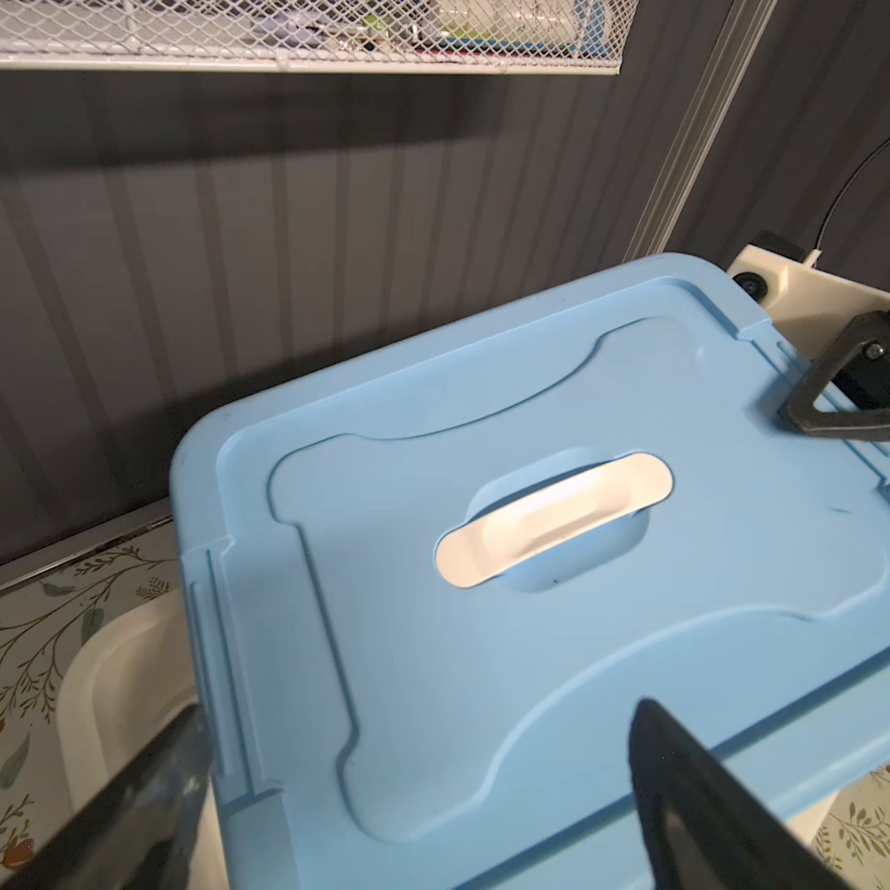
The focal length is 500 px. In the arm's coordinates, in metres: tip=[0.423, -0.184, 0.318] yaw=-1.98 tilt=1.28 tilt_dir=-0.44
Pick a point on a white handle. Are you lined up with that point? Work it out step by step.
White handle: pixel (627, 483)
Going straight down, the gripper lands at: (383, 850)
Gap right in the image ≈ 0.103 m
Gap up in the image ≈ 0.118 m
Image right, in the arm's axes = (cos(yaw), sin(yaw)) = (cos(-1.98), sin(-1.98)) = (-0.398, -0.917)
Image up, in the arm's axes = (-sin(yaw), cos(yaw)) = (0.917, -0.398)
Move = gap right * image right + gap up * image up = 0.103 * (-0.398, -0.917) + 0.118 * (0.917, -0.398) = (0.067, -0.141) m
Target = tip + move = (0.423, -0.184) + (0.067, -0.141) = (0.490, -0.325) m
Length of the move = sqrt(0.067^2 + (-0.141)^2) = 0.156 m
Lined up (within 0.02 m)? 0.156 >= 0.02, so no
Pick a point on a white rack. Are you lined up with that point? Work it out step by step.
White rack: pixel (202, 35)
Going straight down, the gripper lands at: (383, 850)
Gap right in the image ≈ -0.093 m
Gap up in the image ≈ 0.224 m
Image right, in the arm's axes = (cos(yaw), sin(yaw)) = (cos(-1.98), sin(-1.98)) = (-0.398, -0.917)
Image up, in the arm's axes = (-sin(yaw), cos(yaw)) = (0.917, -0.398)
Move = gap right * image right + gap up * image up = -0.093 * (-0.398, -0.917) + 0.224 * (0.917, -0.398) = (0.242, -0.004) m
Target = tip + move = (0.423, -0.184) + (0.242, -0.004) = (0.665, -0.188) m
Length of the move = sqrt(0.242^2 + (-0.004)^2) = 0.242 m
Lined up (within 0.02 m)? 0.242 >= 0.02, so no
